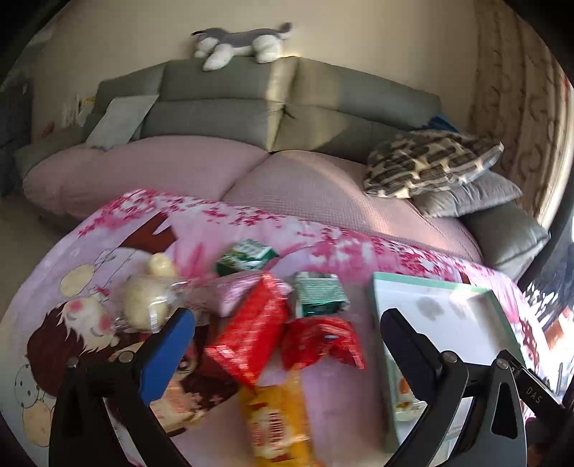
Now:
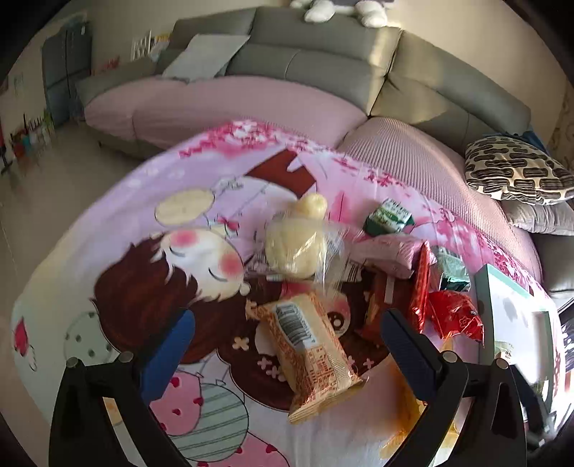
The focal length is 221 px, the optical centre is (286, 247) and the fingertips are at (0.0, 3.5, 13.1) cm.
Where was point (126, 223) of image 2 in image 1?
[43, 297]
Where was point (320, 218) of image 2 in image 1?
[163, 275]
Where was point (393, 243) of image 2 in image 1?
[213, 286]
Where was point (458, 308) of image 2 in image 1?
[311, 335]
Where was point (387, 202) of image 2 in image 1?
[241, 242]
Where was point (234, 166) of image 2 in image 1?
[114, 238]
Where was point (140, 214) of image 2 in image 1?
[51, 289]
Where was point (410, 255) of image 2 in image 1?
[230, 293]
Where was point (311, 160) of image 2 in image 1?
[179, 218]
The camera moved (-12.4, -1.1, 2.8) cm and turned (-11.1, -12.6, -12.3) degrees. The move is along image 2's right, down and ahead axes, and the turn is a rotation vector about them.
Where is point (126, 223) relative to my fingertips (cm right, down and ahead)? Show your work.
Same point in image 1: (43, 297)
Lens distortion: too large to triangulate
Estimated depth: about 20.2 cm
Right of the camera: about -18.1 cm
Down from the camera: about -2.7 cm
From the fingertips = (right, down, depth) - fingertips = (-18.1, -2.7, 20.2) - (0.0, 3.5, 13.1) = (-18.1, -6.2, 7.1) cm
Is that point where the fingertips would close? no
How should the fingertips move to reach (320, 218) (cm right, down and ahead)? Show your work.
Same point in image 1: (163, 275)
Lens distortion: too large to triangulate
Estimated depth: about 20.5 cm
Right of the camera = (x - centre x) * depth / focal length = (320 - 286) * 20.5 / 221 = 3.2 cm
Down from the camera = (y - centre y) * depth / focal length = (218 - 247) * 20.5 / 221 = -2.7 cm
From the fingertips = (right, down, depth) - fingertips = (3.2, -2.7, 20.5) - (0.0, 3.5, 13.1) = (3.2, -6.2, 7.4) cm
Is that point where the fingertips would close? no
